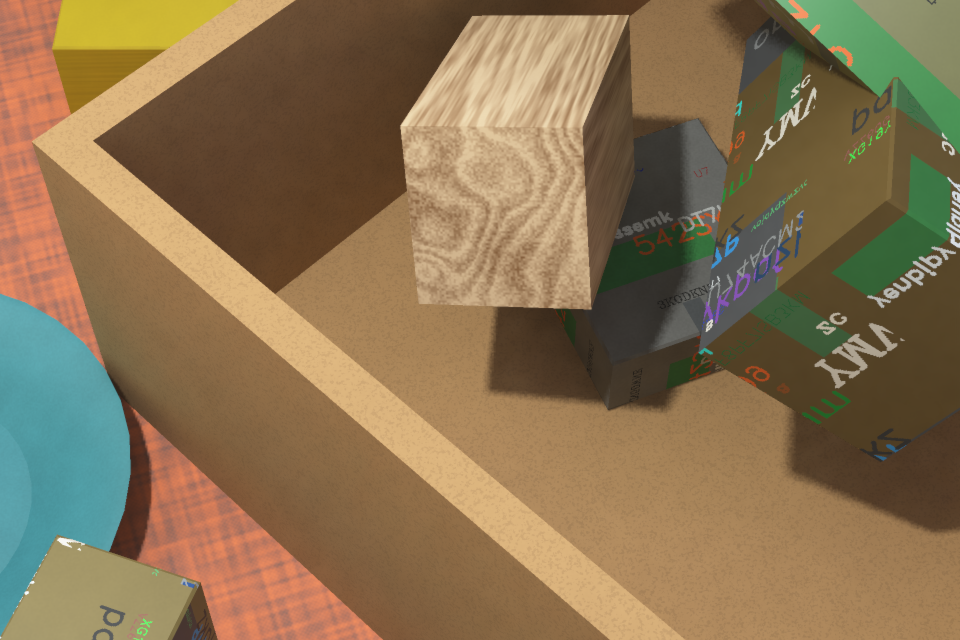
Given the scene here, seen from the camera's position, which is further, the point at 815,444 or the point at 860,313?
the point at 815,444

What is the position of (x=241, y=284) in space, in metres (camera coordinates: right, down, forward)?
(-0.059, -0.009, 0.426)

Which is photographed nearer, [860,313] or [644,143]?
[860,313]

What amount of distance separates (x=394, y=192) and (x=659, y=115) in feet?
0.329

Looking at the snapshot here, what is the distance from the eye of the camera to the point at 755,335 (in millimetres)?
448

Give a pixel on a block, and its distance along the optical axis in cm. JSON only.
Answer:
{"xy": [521, 161], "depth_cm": 46.1}

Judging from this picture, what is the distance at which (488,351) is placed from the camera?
0.556 metres

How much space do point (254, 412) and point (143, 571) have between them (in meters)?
0.056

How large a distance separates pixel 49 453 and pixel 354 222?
12.7 centimetres

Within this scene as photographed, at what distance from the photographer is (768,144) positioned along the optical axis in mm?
488

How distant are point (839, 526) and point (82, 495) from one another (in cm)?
22.6

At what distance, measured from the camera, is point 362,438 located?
40.8 centimetres

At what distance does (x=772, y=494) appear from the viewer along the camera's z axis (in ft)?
1.725

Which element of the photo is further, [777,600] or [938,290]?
[777,600]

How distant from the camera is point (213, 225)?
518 millimetres

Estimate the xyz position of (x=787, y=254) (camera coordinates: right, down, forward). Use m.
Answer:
(0.078, -0.017, 0.440)

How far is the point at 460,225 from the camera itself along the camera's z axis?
474mm

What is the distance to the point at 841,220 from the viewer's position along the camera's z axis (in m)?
0.423
